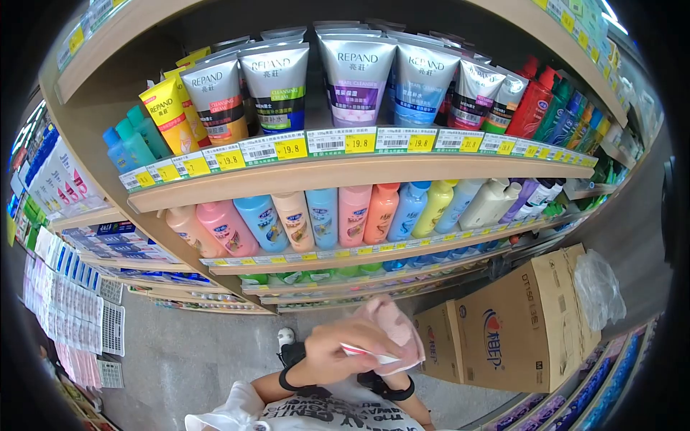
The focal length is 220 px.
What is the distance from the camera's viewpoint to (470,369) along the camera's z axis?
0.640 meters

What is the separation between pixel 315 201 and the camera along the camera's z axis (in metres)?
0.400

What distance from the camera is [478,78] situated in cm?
20.3

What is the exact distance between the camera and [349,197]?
381mm

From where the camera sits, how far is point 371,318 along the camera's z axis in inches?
10.85

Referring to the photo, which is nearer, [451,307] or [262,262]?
[262,262]

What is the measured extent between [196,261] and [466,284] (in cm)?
146.7

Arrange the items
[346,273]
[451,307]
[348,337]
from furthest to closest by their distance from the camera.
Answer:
[451,307]
[346,273]
[348,337]

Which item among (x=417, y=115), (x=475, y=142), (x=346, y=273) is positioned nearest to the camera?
(x=417, y=115)

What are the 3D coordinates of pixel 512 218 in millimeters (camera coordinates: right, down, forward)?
(555, 18, 567)

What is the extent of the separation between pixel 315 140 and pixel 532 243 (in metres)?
1.301

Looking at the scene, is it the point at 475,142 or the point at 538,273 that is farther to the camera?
the point at 538,273

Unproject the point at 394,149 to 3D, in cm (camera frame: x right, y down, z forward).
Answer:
(6.5, -7.9, 26.5)

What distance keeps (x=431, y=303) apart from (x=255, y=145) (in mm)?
1645

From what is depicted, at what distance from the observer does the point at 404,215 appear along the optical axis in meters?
0.454

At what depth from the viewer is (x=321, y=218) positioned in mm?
429

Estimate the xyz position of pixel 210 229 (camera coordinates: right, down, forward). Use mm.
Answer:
(-268, 33, 386)

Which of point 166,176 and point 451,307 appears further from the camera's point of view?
point 451,307

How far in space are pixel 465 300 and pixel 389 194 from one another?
0.715 meters

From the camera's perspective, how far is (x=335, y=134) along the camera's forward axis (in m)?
0.238

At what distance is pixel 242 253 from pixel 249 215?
0.459ft

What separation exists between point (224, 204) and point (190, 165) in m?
0.160

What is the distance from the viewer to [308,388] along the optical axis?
0.231 meters
